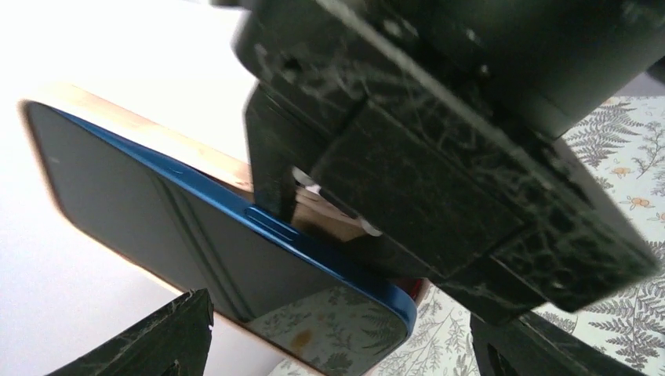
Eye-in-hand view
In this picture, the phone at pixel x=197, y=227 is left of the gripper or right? left
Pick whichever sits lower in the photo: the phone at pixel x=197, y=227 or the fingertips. the fingertips
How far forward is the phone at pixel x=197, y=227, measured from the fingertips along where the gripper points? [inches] 0.8 in
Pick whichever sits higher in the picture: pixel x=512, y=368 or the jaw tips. the jaw tips
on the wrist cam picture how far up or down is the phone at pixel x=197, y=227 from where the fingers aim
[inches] up: 0.5 in
